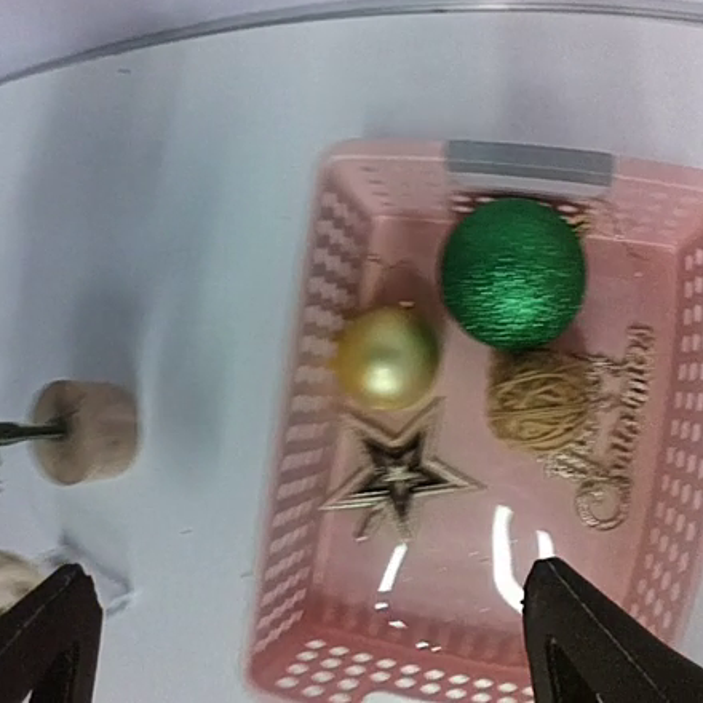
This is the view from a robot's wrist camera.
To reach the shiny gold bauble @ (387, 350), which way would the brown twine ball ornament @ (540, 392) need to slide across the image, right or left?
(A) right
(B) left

(B)

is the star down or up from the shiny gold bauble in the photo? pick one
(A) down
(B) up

(A)

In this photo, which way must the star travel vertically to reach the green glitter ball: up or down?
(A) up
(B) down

(A)

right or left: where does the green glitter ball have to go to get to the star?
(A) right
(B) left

(B)

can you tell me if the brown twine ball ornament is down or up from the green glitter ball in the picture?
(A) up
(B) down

(B)

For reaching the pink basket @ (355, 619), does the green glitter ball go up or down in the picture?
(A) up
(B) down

(B)

